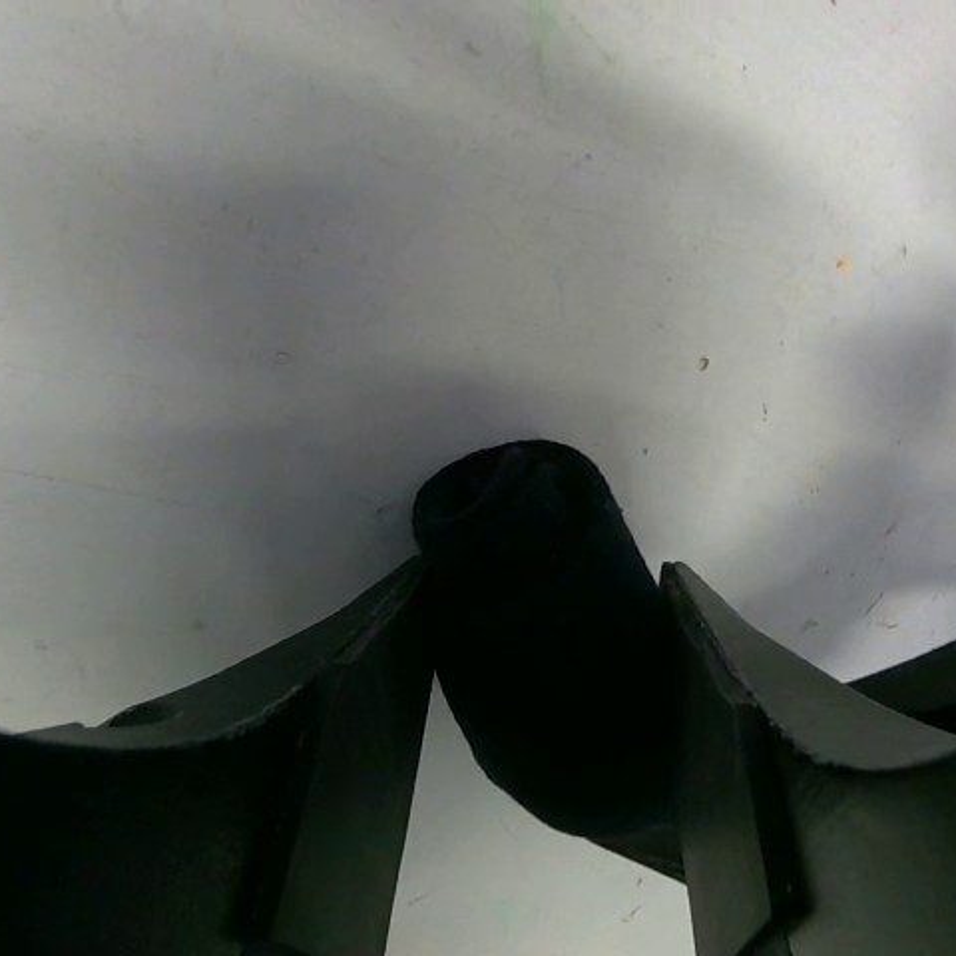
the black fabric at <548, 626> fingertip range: 0.9in
